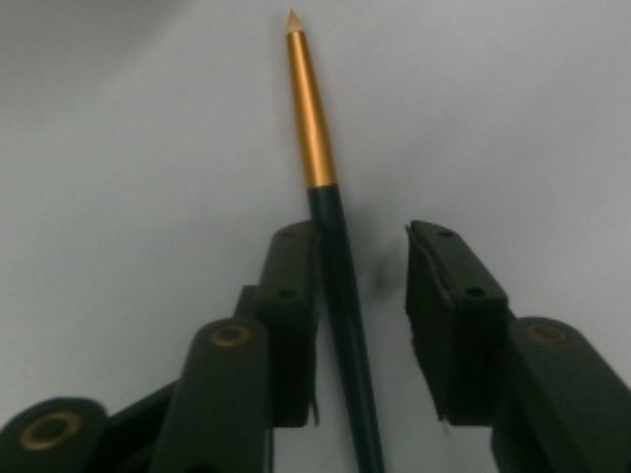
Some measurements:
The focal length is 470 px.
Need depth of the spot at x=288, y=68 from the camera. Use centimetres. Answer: 10.8 cm.
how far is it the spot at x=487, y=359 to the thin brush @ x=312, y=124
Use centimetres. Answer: 6.5 cm.
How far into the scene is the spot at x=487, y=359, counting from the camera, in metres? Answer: 0.064 m.
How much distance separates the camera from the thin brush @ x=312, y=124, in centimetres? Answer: 10.7 cm.
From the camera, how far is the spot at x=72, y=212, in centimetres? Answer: 10.6 cm.
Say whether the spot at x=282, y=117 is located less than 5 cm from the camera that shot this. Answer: No.
